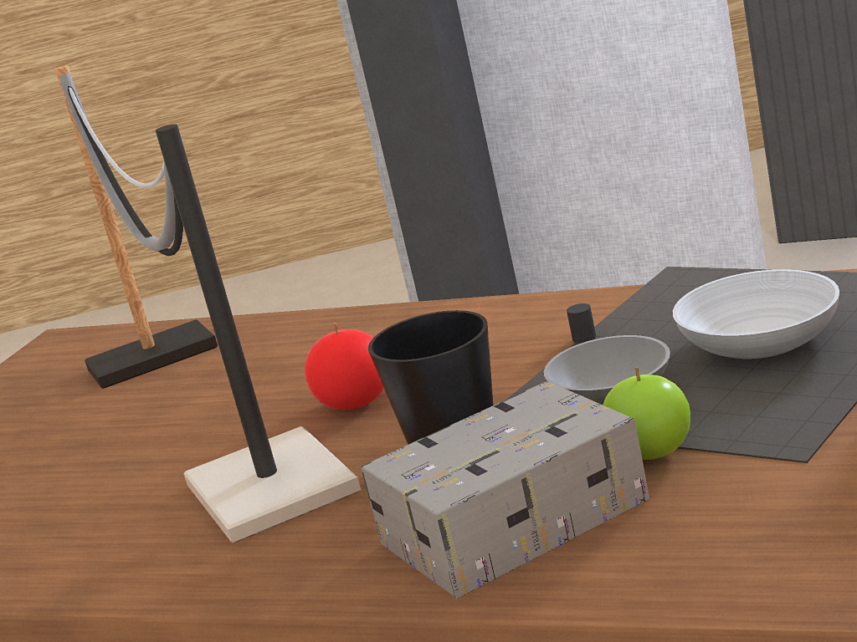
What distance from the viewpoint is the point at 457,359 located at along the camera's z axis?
1.062m

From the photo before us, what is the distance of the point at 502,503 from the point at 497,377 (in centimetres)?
31.5

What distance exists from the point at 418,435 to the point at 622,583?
236mm

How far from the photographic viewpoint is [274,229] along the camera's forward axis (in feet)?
15.345

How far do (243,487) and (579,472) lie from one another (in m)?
0.286

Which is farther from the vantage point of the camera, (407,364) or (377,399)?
(377,399)

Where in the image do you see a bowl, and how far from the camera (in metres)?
(757,313), 1.225 metres

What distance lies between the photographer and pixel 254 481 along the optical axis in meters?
1.127

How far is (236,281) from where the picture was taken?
15.308ft

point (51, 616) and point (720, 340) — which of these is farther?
point (720, 340)

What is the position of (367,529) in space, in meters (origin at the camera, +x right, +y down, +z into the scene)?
(-0.043, 0.147, 1.048)

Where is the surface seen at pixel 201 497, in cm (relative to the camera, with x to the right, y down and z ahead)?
(-17.3, 13.5, 113.2)

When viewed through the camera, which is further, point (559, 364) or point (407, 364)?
point (559, 364)

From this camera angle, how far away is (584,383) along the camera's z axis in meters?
1.181

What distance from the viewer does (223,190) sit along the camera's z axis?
4619mm

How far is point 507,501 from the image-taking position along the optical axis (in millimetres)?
940

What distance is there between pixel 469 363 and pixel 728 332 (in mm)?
260

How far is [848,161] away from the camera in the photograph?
3.770 m
